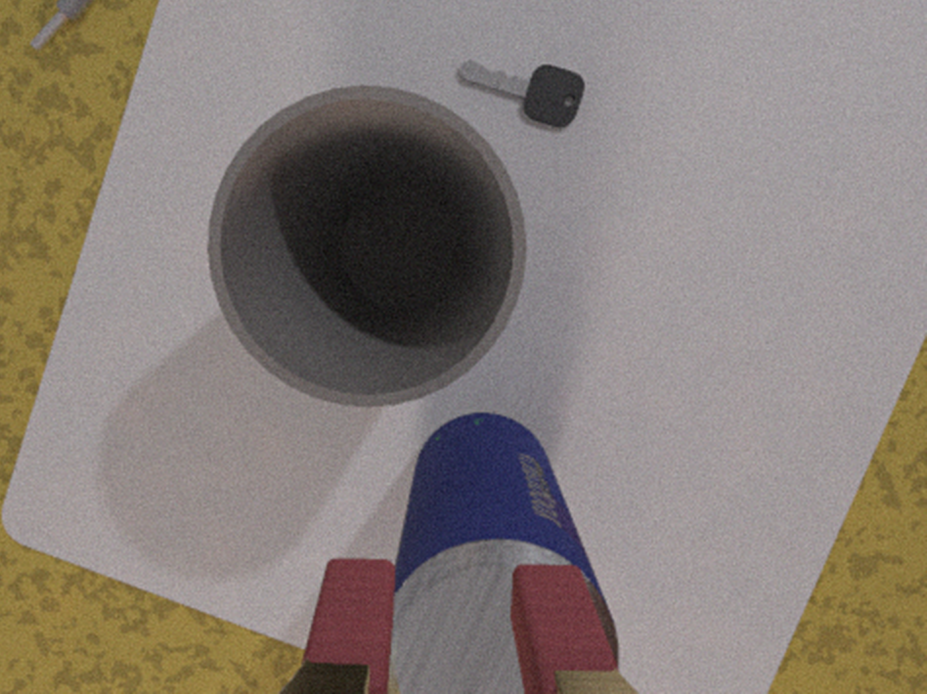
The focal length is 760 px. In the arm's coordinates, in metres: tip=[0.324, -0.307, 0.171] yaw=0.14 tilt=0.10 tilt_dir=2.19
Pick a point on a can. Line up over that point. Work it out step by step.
Can: at (474, 554)
Going straight down, the gripper lands at: (458, 375)
Error right in the picture ≈ 0.005 m
Error up in the picture ≈ -0.015 m
Picture right, in the arm's axes = (cos(yaw), sin(yaw)) = (cos(0.14), sin(0.14)) = (0.990, 0.140)
Picture up, in the arm's axes = (-sin(yaw), cos(yaw)) = (-0.140, 0.990)
Move = error right × picture right + error up × picture up = 0.005 × (0.990, 0.140) + (-0.015) × (-0.140, 0.990) = (0.007, -0.014) m
Goal = tip + move = (0.324, -0.307) + (0.007, -0.014) = (0.331, -0.321) m
Distance to move = √(0.007² + (-0.014)²) = 0.016 m
Lined up before moving (within 0.02 m)? 0.016 < 0.02, so yes
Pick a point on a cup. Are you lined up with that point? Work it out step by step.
Cup: at (366, 245)
Going straight down, the gripper lands at: (458, 375)
Error right in the picture ≈ -0.036 m
Error up in the picture ≈ 0.050 m
Picture right, in the arm's axes = (cos(yaw), sin(yaw)) = (cos(0.14), sin(0.14)) = (0.990, 0.140)
Picture up, in the arm's axes = (-sin(yaw), cos(yaw)) = (-0.140, 0.990)
Move = error right × picture right + error up × picture up = -0.036 × (0.990, 0.140) + 0.050 × (-0.140, 0.990) = (-0.043, 0.044) m
Goal = tip + move = (0.324, -0.307) + (-0.043, 0.044) = (0.281, -0.263) m
Distance to move = √((-0.043)² + 0.044²) = 0.062 m
Lined up (within 0.02 m)? 0.062 ≥ 0.02, so no
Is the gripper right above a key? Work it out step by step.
Key: at (534, 90)
Going straight down, the gripper lands at: (458, 375)
Error right in the picture ≈ 0.024 m
Error up in the picture ≈ 0.109 m
Picture right, in the arm's axes = (cos(yaw), sin(yaw)) = (cos(0.14), sin(0.14)) = (0.990, 0.140)
Picture up, in the arm's axes = (-sin(yaw), cos(yaw)) = (-0.140, 0.990)
Move = error right × picture right + error up × picture up = 0.024 × (0.990, 0.140) + 0.109 × (-0.140, 0.990) = (0.008, 0.111) m
Goal = tip + move = (0.324, -0.307) + (0.008, 0.111) = (0.332, -0.196) m
Distance to move = √(0.008² + 0.111²) = 0.111 m
Lined up (within 0.02 m)? 0.111 ≥ 0.02, so no
